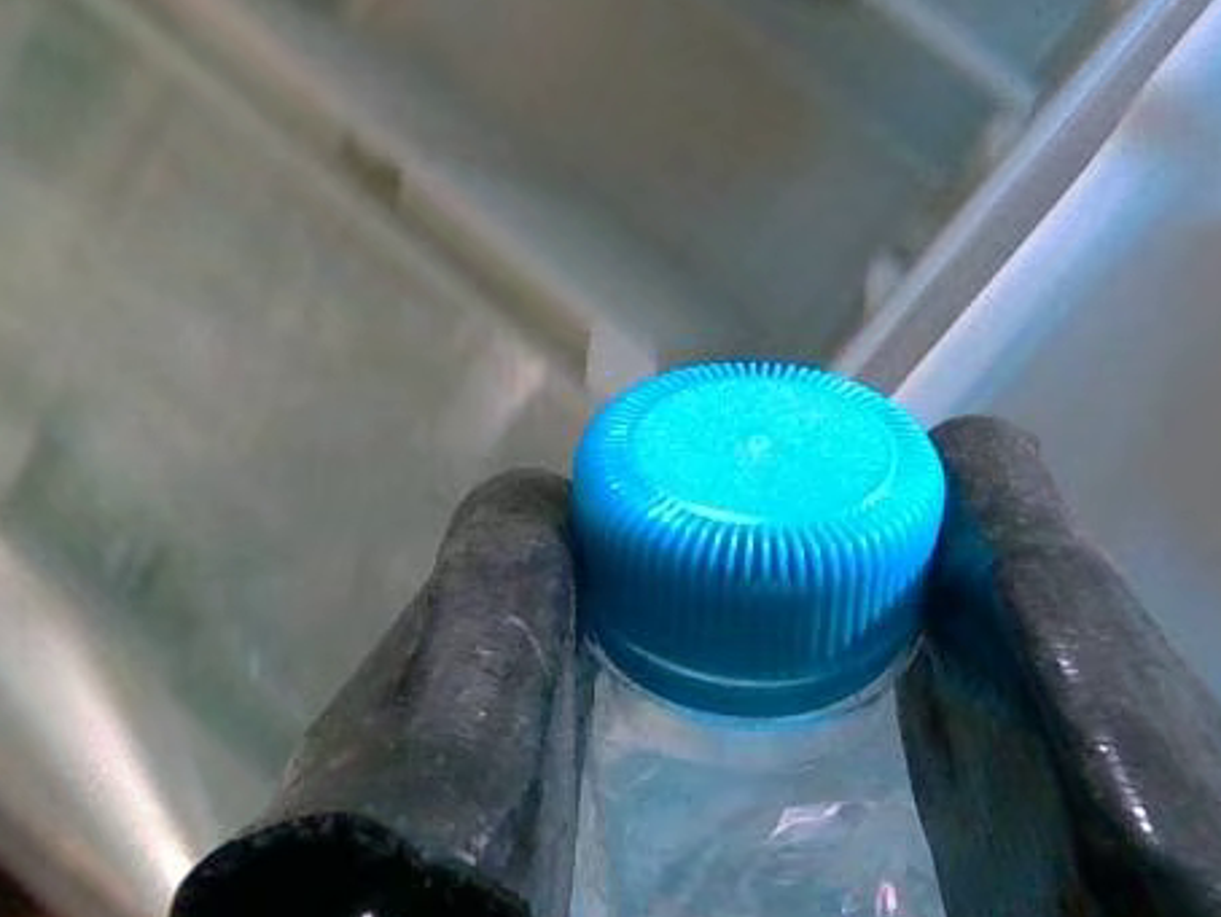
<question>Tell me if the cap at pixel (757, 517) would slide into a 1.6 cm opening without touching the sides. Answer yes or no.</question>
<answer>No</answer>
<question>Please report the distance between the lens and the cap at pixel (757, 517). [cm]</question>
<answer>Roughly 7.8 cm</answer>
